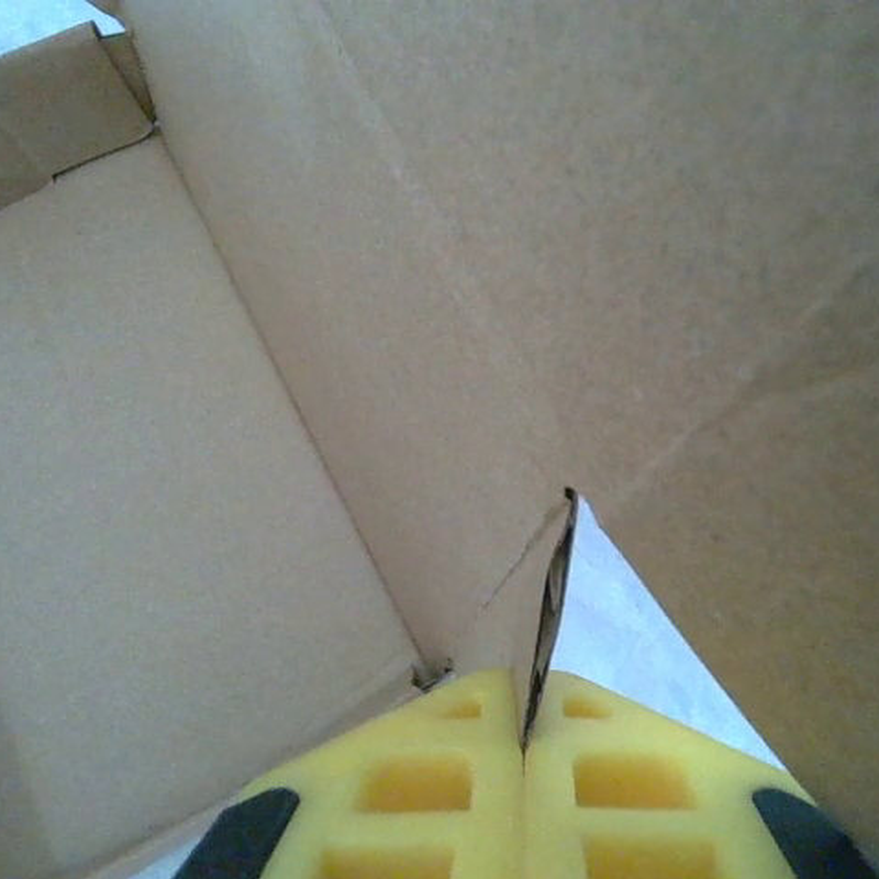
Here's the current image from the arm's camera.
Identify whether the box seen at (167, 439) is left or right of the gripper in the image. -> left
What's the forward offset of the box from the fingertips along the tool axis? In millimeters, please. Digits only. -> 187
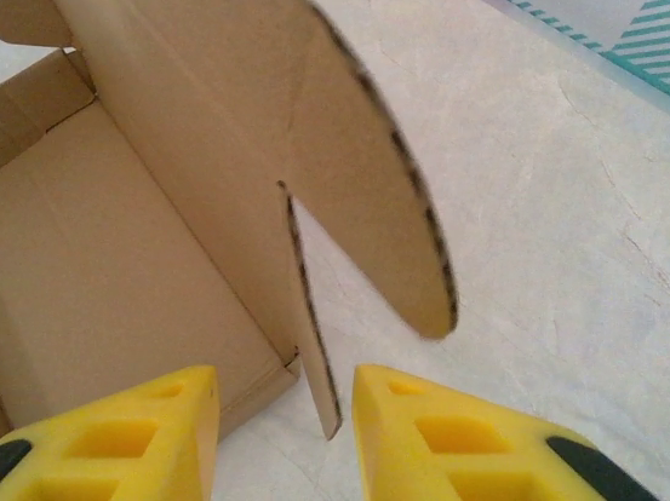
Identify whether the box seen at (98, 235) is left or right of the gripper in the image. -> left
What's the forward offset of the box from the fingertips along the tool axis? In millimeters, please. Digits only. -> 231
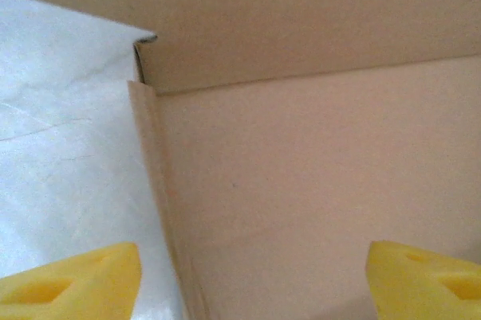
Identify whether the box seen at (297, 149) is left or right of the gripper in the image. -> right
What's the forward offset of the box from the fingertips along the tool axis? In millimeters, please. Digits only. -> 83
